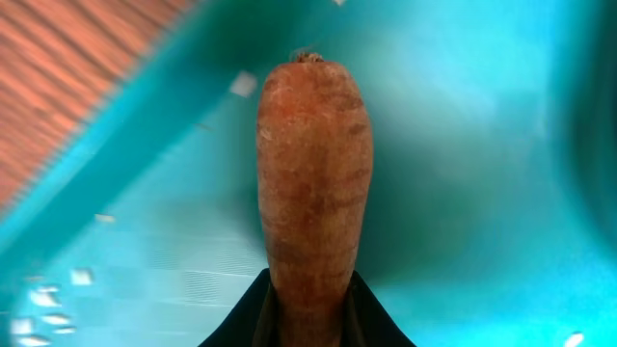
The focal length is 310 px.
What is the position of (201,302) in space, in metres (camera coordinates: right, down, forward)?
(-0.037, 0.043, 0.105)

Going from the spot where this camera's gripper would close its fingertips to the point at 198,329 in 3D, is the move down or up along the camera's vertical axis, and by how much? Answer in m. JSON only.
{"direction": "down", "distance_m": 0.020}

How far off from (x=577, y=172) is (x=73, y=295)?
164mm

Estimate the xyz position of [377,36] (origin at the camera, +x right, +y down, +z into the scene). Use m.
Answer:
(0.017, -0.036, 0.080)

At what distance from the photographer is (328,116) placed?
65mm

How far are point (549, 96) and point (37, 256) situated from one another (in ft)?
0.532

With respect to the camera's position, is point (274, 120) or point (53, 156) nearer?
point (274, 120)

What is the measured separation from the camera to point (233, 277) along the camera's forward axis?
10.2 cm

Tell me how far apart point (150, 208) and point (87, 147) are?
0.025m

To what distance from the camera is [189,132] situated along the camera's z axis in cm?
8.9

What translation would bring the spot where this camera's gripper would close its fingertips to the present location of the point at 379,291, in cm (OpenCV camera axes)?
(2.4, 0.5, 0.8)

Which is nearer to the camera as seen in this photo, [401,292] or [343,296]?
[343,296]

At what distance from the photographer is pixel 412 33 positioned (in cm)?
8.0

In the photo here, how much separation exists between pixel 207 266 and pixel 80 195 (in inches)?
1.75

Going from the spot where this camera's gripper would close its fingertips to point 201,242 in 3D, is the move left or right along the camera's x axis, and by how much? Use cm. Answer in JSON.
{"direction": "left", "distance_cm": 3.3}

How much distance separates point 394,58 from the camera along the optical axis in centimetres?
8.2

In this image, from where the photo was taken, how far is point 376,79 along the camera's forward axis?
0.273 ft

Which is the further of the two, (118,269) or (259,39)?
(118,269)

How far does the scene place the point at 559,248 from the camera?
0.098 meters

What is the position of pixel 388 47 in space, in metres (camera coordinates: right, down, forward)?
(0.020, -0.033, 0.081)

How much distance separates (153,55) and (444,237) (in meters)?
0.099

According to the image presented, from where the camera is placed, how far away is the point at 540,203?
0.306ft

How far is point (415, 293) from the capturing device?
103mm

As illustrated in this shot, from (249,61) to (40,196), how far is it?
0.255 ft

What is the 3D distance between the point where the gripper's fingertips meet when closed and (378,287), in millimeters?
25
